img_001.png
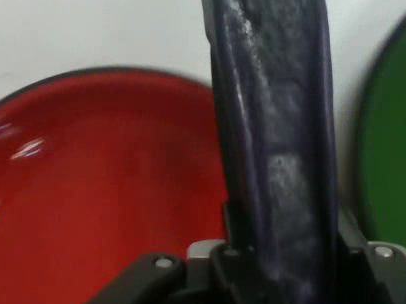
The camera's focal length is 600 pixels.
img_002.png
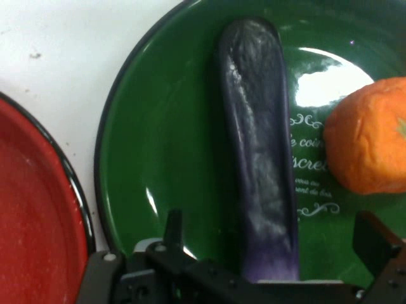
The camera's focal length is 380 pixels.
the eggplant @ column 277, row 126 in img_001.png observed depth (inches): 6.0
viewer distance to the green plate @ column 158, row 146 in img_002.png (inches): 9.2
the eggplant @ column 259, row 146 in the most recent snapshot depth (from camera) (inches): 8.1
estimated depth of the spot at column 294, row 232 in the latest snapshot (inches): 7.8
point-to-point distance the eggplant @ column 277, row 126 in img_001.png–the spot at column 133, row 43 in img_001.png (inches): 8.1
